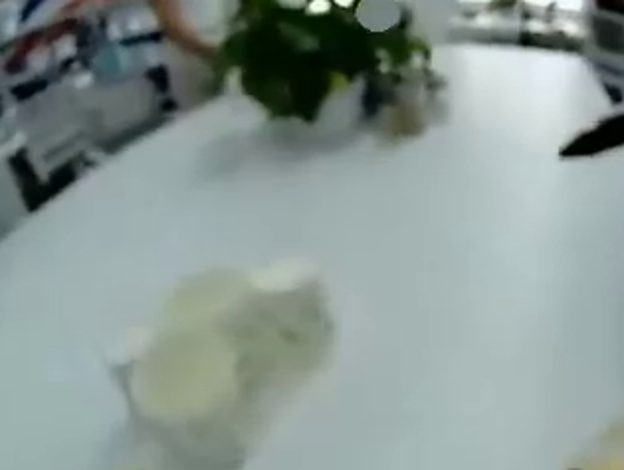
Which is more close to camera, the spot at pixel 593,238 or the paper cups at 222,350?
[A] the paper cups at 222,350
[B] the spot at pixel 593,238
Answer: [A]
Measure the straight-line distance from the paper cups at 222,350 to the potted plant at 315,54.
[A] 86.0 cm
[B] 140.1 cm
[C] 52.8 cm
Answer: [C]
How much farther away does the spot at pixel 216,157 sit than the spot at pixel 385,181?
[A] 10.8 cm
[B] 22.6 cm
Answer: [B]
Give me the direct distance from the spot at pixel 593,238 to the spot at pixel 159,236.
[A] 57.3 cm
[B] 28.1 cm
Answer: [A]
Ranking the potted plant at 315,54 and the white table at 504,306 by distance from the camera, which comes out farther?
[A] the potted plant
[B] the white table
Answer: [A]
